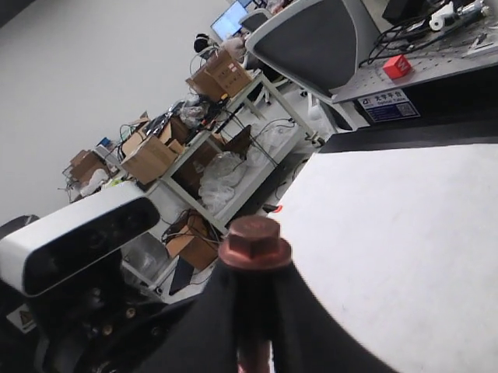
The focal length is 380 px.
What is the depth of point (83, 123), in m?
3.389
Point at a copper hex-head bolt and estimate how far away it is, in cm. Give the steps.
Location: (253, 246)
Edges: (222, 242), (287, 242)
Span in the image = 287 - 222 = 65 px
Real span ≈ 1.7 cm
Distance = focal length * real span / span in the image = 380 * 1.7 / 65 = 9.9 cm
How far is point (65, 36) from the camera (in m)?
3.264
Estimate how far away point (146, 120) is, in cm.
253.6
